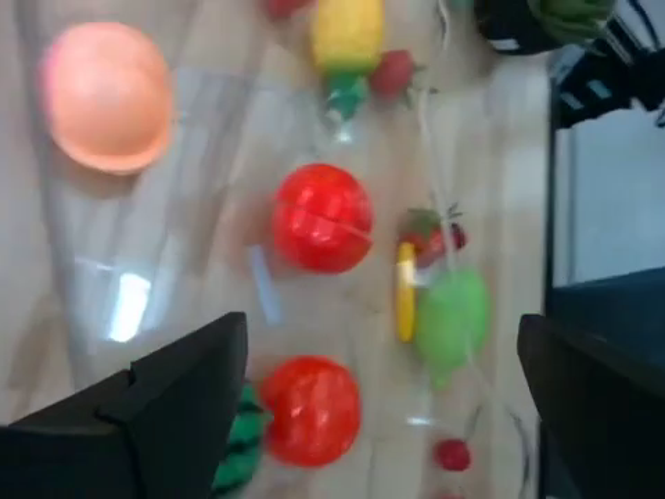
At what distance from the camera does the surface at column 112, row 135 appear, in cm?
18.2 cm
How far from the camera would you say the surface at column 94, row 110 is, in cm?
17.6 cm
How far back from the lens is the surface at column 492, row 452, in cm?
34.7 cm
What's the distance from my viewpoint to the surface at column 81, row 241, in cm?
20.3 cm
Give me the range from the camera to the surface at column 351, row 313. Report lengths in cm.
28.6 cm
